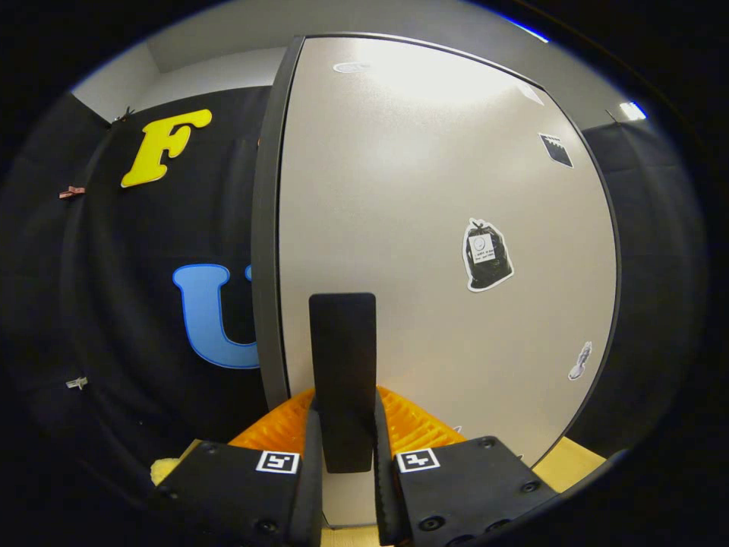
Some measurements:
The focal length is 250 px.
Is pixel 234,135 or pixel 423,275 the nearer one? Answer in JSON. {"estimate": "pixel 423,275"}
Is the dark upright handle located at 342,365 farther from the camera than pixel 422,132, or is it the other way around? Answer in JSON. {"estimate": "pixel 422,132"}
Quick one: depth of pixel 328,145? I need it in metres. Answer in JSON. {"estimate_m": 0.141}
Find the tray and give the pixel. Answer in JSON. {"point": null}
